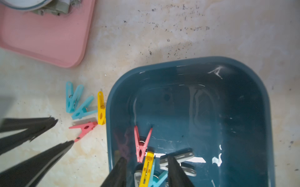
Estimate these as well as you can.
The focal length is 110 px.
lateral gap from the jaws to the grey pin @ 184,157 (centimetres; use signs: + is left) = -6
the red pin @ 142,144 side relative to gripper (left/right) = left
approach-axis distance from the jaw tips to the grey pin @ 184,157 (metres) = 0.05
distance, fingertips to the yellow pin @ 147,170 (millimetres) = 101
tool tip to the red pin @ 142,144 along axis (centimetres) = 7
